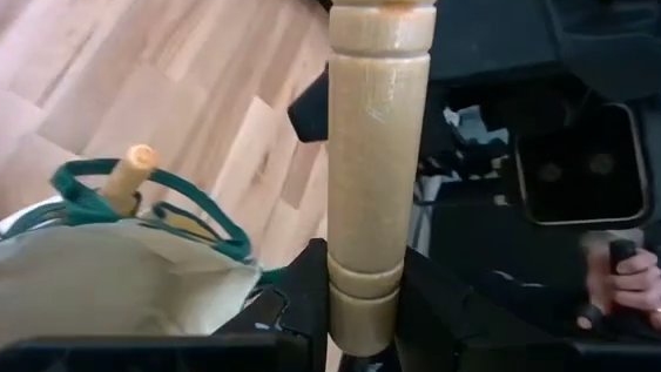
Query: Point 278,191 — depth? Answer in centimeters. Just the number.
Result: 50.5
Query: Distance from camera: which is greater, point 467,224 or point 89,313?
Result: point 467,224
Query: What's the depth of point 136,326 in this frame? Answer in centimeters. Just the number.
Result: 35.7
Query: As seen in the photo, which lies farther from the camera: point 55,316 or point 322,209?
Result: point 322,209
Query: Roughly how far is point 55,316 from point 221,183 in the actual scene? Answer in centimeters. Just the number.
Result: 20.2
